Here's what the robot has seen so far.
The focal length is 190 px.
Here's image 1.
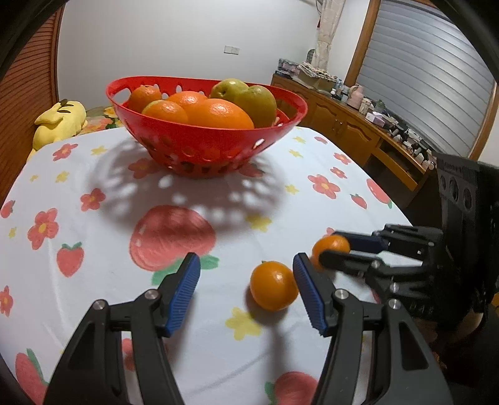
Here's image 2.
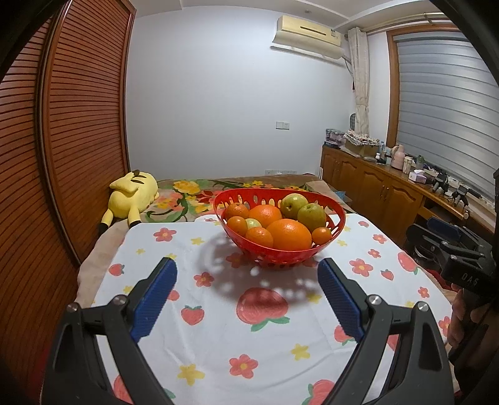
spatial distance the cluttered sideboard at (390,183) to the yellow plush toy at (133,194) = 1.85 m.
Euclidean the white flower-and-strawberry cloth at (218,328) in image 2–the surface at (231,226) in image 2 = 0.15 m.
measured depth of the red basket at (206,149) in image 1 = 0.15 m.
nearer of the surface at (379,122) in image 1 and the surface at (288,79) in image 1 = The surface at (379,122) in image 1.
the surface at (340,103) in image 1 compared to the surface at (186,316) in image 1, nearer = The surface at (186,316) in image 1.
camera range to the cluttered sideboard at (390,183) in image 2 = 1.28 m.
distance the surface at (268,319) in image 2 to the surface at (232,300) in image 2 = 0.06 m.
